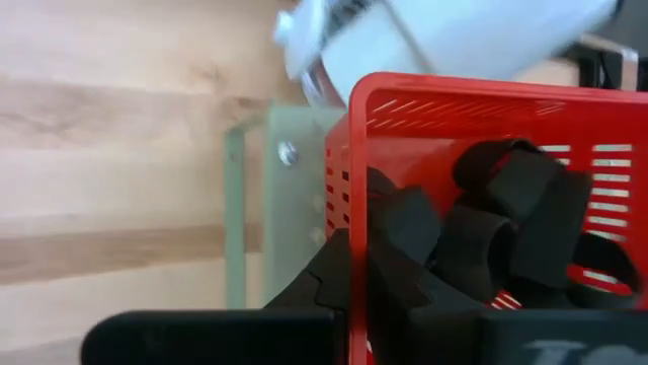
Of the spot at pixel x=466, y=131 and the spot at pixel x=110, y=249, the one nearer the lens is the spot at pixel x=466, y=131.
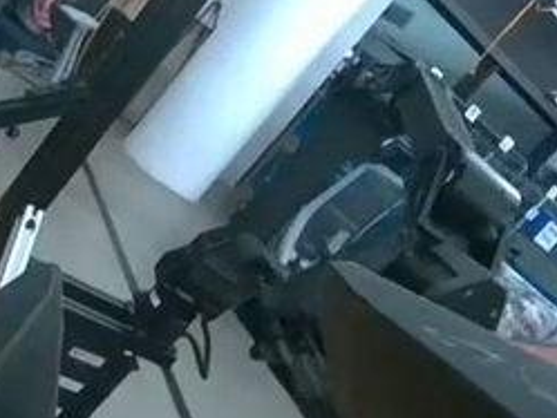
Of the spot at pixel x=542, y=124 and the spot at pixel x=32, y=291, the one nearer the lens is the spot at pixel x=32, y=291.
